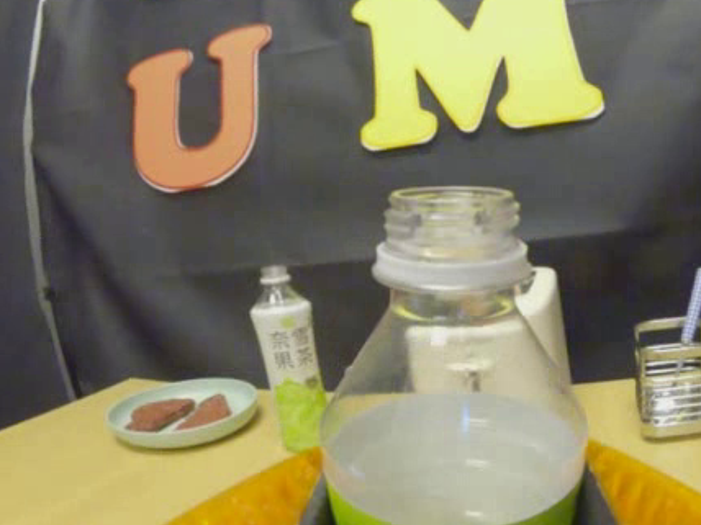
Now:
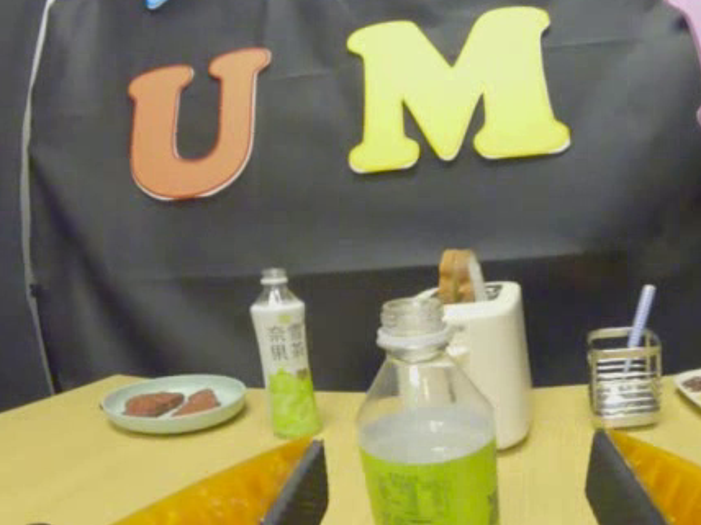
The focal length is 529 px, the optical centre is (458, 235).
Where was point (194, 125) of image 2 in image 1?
[196, 110]
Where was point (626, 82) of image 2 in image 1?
[662, 39]
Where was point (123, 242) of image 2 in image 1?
[132, 239]
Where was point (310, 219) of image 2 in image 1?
[325, 204]
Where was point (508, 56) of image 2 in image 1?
[530, 15]
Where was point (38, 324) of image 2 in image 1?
[54, 329]
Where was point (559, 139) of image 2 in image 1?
[592, 104]
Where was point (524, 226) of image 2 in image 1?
[561, 201]
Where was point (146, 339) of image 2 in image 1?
[163, 340]
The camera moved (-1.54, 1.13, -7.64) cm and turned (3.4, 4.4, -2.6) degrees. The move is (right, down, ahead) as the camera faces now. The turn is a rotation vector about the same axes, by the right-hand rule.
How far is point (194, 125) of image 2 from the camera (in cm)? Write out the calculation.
Same point in image 1: (196, 110)
Lens distortion: too large to triangulate
Depth by eye ≈ 82.3 cm
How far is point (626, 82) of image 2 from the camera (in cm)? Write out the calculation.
Same point in image 1: (662, 39)
Lens distortion: too large to triangulate
Depth by eye ≈ 74.9 cm
